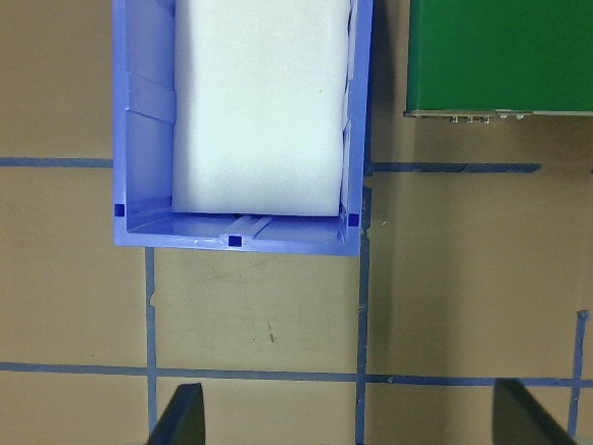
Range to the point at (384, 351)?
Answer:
Close to 0.534 meters.
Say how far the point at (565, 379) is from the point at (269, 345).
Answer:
It comes to 0.336 meters.
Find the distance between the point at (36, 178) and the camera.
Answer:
Close to 0.542 meters.
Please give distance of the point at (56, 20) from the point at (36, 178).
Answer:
Roughly 0.174 meters.
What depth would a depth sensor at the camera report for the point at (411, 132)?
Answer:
I'd say 0.503 meters.
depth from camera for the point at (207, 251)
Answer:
Depth: 0.537 meters.
